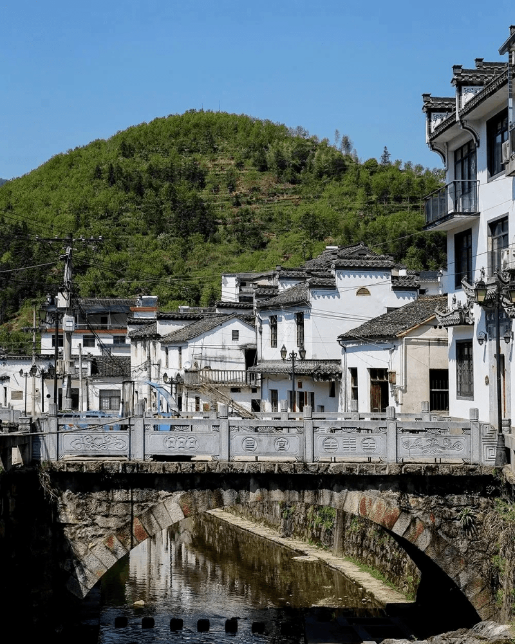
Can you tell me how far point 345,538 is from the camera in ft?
114

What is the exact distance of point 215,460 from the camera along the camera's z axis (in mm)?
21047

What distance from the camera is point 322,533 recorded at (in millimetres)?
36438

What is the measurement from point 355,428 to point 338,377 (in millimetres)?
20317

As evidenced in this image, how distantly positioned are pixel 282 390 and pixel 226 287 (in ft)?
89.8

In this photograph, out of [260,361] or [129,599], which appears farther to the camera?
[260,361]

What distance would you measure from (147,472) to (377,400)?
18.7 m

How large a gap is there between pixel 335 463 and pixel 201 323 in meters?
40.8

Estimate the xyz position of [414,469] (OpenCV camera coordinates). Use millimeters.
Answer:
(3686, 3467, 20906)

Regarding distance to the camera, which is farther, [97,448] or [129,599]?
[129,599]

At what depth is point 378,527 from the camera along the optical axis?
32062mm

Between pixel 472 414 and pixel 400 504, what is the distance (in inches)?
123

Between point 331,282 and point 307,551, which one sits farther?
point 331,282

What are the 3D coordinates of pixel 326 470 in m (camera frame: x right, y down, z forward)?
(1.62, 3.48, 20.91)

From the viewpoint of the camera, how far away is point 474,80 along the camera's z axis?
2750 cm

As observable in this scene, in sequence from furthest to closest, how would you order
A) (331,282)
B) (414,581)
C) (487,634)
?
(331,282) → (414,581) → (487,634)

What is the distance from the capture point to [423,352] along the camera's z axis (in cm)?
3494

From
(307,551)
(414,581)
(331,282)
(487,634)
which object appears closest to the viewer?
(487,634)

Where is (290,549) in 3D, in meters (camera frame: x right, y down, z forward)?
(1.35, 9.27, 36.41)

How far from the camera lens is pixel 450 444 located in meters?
21.3

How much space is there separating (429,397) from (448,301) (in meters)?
6.05

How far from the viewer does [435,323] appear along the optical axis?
114 feet

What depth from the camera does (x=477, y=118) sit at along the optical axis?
26.5m
